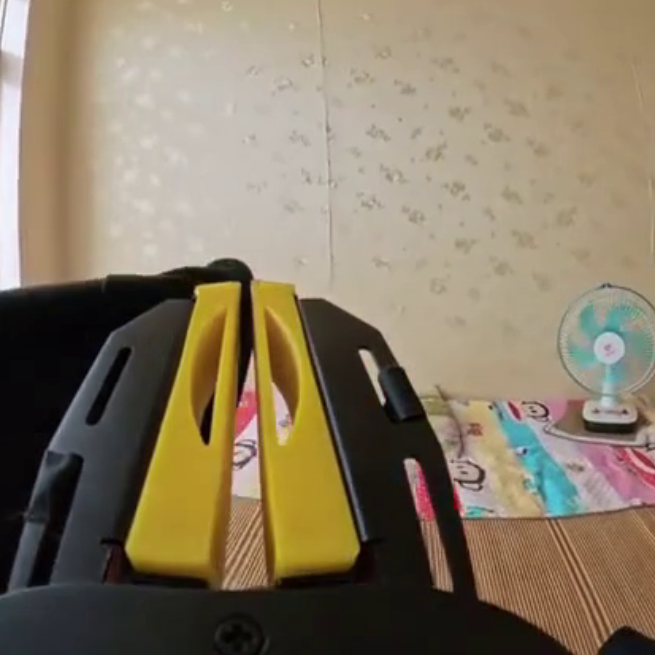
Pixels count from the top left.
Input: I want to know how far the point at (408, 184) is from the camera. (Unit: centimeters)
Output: Estimated at 162.8 centimeters.
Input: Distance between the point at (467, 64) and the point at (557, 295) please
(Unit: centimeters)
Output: Close to 92.6 centimeters.
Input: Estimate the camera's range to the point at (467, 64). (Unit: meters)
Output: Close to 1.506 meters.
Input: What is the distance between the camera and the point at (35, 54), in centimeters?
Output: 174.1 centimeters from the camera.
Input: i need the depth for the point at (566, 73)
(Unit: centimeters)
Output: Around 144.6 centimeters.
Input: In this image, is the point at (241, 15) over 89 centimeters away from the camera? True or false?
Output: true
